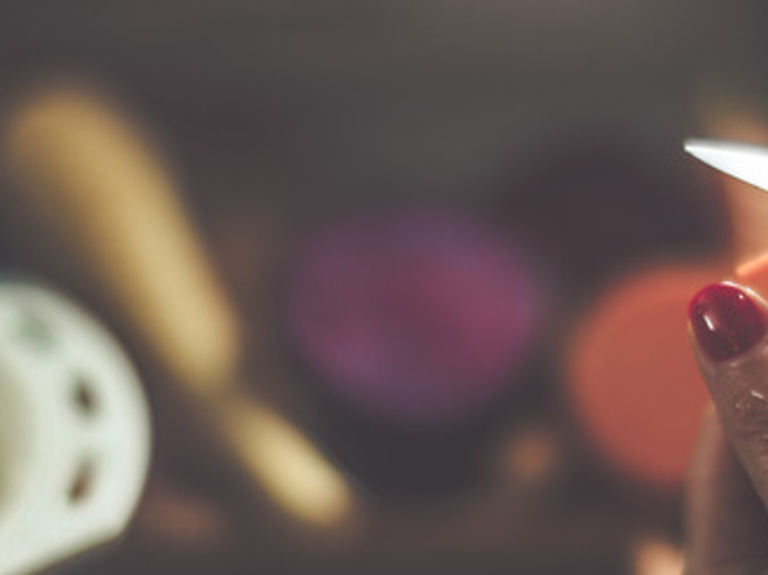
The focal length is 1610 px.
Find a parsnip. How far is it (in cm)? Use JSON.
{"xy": [159, 292], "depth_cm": 53.3}
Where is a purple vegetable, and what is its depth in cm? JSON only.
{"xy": [415, 317], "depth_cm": 54.0}
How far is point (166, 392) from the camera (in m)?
0.518
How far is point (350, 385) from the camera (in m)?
0.531
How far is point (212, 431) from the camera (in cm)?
50.8
